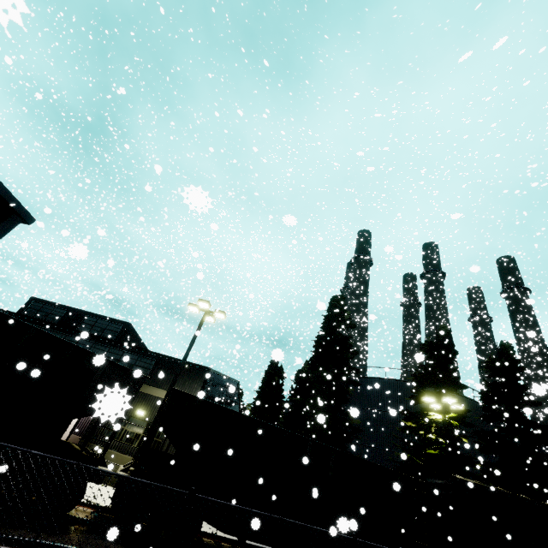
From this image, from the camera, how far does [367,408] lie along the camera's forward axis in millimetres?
26359

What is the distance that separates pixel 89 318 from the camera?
25.6 meters

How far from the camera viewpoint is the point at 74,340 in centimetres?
2114

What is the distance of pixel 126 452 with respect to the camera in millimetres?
16688

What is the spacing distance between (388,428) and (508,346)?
1226 centimetres

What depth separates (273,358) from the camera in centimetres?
191

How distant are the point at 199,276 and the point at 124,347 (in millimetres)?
18498

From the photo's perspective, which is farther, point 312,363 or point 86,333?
point 312,363

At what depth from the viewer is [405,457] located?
789 cm

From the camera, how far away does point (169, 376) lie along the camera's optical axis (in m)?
19.4

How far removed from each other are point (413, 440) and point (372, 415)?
374 cm

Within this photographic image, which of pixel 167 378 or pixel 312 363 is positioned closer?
pixel 167 378

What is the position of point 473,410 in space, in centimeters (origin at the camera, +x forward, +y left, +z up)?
(2523, -1841, -1258)

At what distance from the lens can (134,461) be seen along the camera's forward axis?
12.6 m

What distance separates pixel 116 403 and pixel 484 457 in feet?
106

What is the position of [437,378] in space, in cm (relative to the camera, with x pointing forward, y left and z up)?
(2173, -1294, -832)

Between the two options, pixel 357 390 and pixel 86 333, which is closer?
pixel 86 333

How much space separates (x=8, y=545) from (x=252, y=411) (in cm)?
1484

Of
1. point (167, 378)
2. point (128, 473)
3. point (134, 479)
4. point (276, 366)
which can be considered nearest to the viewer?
point (134, 479)

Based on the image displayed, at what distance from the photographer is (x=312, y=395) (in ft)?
77.8

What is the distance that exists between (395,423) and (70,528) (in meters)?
24.4

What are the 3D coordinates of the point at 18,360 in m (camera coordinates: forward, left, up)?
(8.04, 7.50, -2.52)

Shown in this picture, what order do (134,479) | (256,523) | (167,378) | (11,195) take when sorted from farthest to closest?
(11,195) → (167,378) → (256,523) → (134,479)
